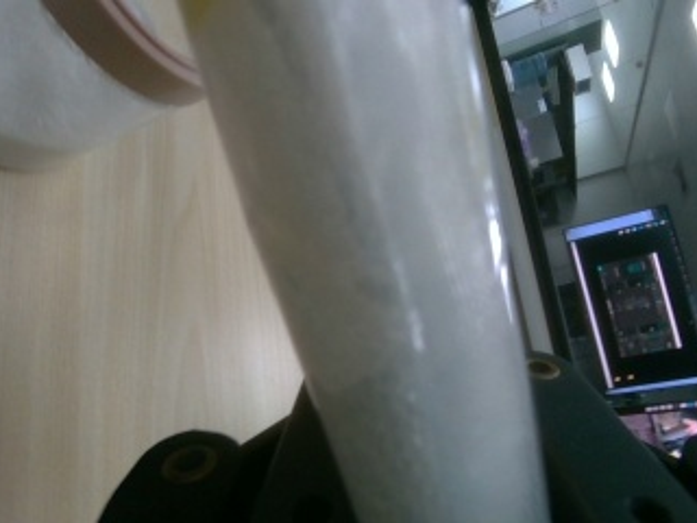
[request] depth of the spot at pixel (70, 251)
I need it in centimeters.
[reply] 20.0
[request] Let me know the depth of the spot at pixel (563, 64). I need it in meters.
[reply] 3.299
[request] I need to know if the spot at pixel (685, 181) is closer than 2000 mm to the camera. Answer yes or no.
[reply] No
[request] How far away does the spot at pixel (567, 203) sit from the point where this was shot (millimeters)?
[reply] 3723
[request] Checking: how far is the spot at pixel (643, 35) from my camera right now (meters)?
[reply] 3.423
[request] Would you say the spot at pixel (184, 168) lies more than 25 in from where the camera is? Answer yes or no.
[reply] No
